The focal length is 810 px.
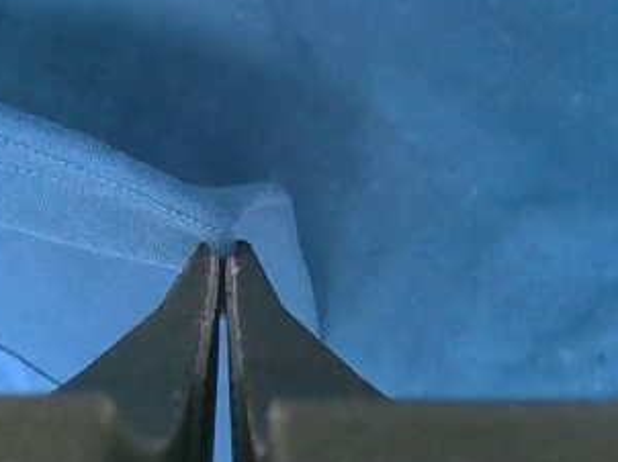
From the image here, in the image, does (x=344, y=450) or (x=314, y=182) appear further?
(x=314, y=182)

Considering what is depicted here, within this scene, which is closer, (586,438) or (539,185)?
(586,438)

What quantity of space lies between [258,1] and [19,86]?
0.084 metres

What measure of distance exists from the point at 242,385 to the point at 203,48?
14.6 centimetres

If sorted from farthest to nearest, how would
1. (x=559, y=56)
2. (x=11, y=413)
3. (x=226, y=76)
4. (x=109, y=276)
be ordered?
(x=109, y=276) > (x=226, y=76) > (x=559, y=56) > (x=11, y=413)

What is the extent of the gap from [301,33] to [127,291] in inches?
3.63

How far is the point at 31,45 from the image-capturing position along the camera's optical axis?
22.9 cm

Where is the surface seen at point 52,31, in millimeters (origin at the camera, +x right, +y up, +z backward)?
(-75, 58, -224)

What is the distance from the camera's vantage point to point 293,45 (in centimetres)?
20.6

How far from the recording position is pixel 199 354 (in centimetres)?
9.3

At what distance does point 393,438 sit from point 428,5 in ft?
0.558

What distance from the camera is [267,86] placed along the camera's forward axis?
0.213m

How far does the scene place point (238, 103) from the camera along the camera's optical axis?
0.218m

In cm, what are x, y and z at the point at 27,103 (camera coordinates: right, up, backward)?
(-8.6, 3.9, -23.8)

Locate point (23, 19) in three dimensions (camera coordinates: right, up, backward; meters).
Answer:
(-0.084, 0.062, -0.225)

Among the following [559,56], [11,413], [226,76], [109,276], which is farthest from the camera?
[109,276]

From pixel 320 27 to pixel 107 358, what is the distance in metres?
0.132

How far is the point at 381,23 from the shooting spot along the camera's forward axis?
0.644ft

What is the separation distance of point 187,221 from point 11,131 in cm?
4.1

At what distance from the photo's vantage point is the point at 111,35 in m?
0.219

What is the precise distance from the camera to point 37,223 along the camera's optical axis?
0.163 metres

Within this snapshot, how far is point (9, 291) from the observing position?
0.249 m

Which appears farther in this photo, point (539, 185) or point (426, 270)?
point (426, 270)
